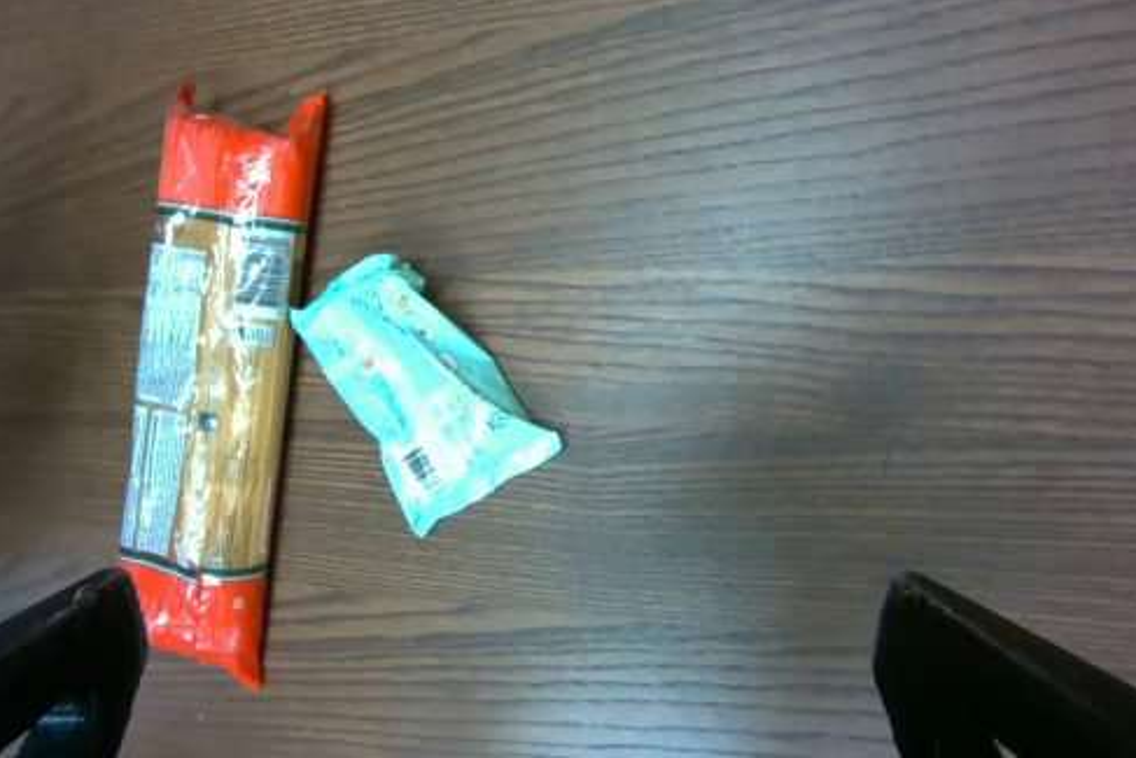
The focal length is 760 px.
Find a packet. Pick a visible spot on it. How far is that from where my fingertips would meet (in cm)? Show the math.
Where the fingertips would meet: pixel (504, 612), depth ≈ 9.5 cm
Packet: pixel (416, 381), depth ≈ 35.6 cm
Forward = object depth − fingertip depth = 35.6 − 9.5 = 26.1 cm
Right of the fingertips ≈ -4.2 cm
Down from the fingertips ≈ -1.3 cm
Distance = √(forward² + right² + down²) = √(26.1² + (-4.2)² + (-1.3)²) = 26.5 cm
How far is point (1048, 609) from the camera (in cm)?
30.4
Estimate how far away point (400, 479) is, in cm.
36.4
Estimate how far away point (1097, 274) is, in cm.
29.7
